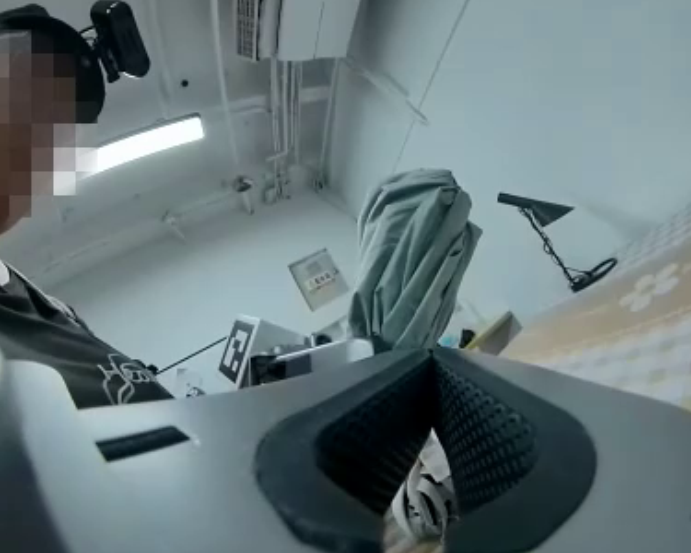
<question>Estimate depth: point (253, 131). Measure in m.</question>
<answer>2.425</answer>
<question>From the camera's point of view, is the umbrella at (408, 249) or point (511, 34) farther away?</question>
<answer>point (511, 34)</answer>
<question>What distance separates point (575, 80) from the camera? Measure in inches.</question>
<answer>26.2</answer>
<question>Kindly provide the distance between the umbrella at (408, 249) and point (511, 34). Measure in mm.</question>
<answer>1370</answer>
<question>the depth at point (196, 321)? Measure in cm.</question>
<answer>279.6</answer>
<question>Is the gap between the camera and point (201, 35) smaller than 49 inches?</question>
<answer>no</answer>
